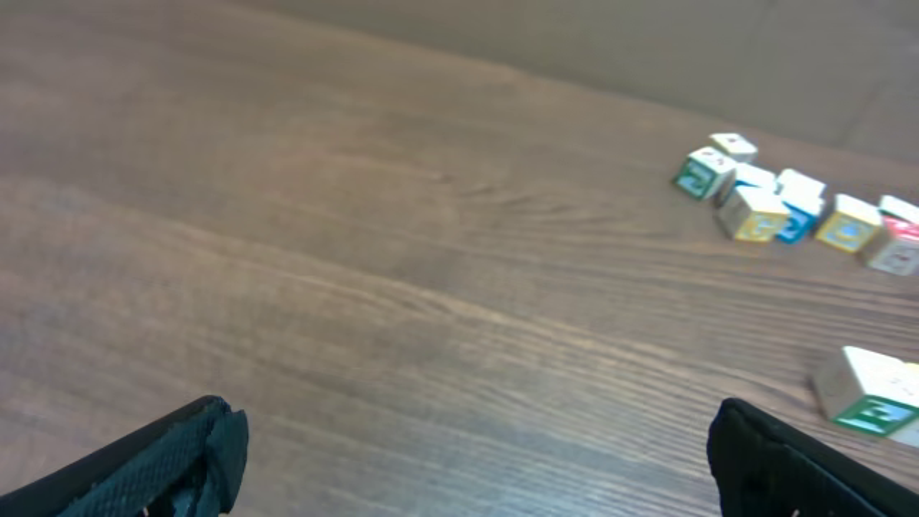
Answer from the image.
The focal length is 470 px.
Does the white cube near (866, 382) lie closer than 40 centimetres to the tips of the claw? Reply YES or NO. YES.
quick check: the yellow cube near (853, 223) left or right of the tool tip Right.
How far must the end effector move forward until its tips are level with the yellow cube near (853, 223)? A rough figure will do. 0.26 metres.
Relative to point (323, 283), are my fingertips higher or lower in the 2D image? Lower.
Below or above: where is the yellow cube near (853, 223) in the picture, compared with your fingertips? Above.
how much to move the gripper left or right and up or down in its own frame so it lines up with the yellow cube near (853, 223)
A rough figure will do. 0.30 metres to the right, 0.06 metres down.
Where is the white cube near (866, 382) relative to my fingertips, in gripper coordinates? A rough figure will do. 0.21 metres to the right, 0.09 metres down, 0.11 metres forward.
